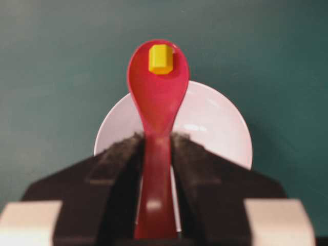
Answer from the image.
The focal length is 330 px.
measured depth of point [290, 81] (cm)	40.3
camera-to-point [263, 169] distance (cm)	36.5
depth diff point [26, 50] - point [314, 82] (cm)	7.7
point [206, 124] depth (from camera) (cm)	37.5
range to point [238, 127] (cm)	32.5
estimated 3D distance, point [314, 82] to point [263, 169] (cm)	12.7
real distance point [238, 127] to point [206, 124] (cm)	5.6
